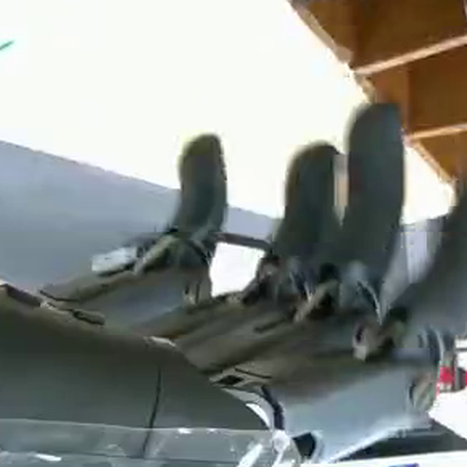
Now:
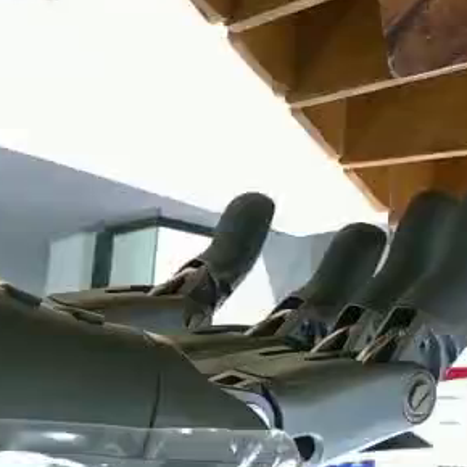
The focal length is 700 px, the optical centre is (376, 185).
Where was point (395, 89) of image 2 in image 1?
[463, 48]
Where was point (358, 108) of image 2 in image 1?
[422, 75]
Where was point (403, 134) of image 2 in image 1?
out of view
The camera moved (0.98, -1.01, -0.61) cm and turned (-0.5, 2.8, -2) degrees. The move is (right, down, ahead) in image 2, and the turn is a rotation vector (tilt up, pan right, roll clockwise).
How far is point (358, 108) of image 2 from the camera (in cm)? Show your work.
Same point in image 1: (422, 75)
Lens distortion: small
With the camera's turn undone = (422, 75) rotated by (0.5, -2.8, 2) degrees = (392, 70)
Parallax in y = 70 - 108 = -38 px
Pixels from centre = 70 - 185 = -115 px
Depth = (focal length * move down - pixels from centre * move ahead) / parallax = (700 * (-1.01) - (-115) * (-0.61)) / (-38) = (-707 - 70.15) / (-38) = -777.15 / (-38) = 20.5 cm
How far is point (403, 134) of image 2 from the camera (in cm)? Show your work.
Same point in image 1: out of view, so can't triangulate
Depth ~ 19.4 cm
